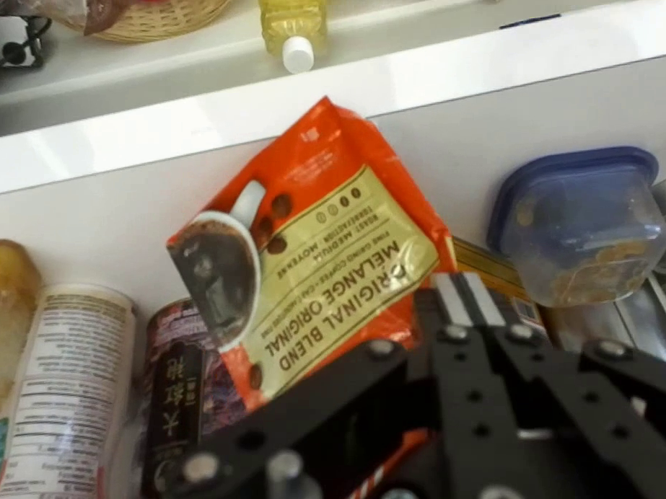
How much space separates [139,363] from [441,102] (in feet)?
0.72

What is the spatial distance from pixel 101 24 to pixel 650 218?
19.79 inches

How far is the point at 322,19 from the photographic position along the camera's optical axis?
54.0cm

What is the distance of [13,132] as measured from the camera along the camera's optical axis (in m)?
0.61

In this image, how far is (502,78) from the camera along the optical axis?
0.699 ft

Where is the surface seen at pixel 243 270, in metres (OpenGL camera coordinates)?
(-0.036, -0.009, -0.216)

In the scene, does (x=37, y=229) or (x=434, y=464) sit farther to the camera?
(x=37, y=229)

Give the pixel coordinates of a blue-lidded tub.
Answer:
[579, 223]

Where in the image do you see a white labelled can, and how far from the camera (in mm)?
(73,396), 256 mm

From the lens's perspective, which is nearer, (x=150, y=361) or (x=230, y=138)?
(x=230, y=138)

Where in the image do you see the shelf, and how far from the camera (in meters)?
(110, 145), 0.237 meters

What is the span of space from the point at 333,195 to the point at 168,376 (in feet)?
0.50

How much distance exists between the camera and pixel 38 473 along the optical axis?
23.5 centimetres

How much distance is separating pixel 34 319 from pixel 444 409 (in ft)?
0.81

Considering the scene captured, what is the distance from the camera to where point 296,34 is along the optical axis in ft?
1.71

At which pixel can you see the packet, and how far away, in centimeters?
(327, 253), 20.2 centimeters

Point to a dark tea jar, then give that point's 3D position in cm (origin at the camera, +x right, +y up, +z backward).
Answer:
(182, 383), at (-8.1, -7.2, -28.9)

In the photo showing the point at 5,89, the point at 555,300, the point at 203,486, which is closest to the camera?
the point at 203,486

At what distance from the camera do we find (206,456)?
0.09 metres

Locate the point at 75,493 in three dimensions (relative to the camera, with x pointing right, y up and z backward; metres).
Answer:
(-0.113, -0.108, -0.237)

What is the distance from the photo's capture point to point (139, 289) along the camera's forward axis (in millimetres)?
299

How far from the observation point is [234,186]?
0.23 metres
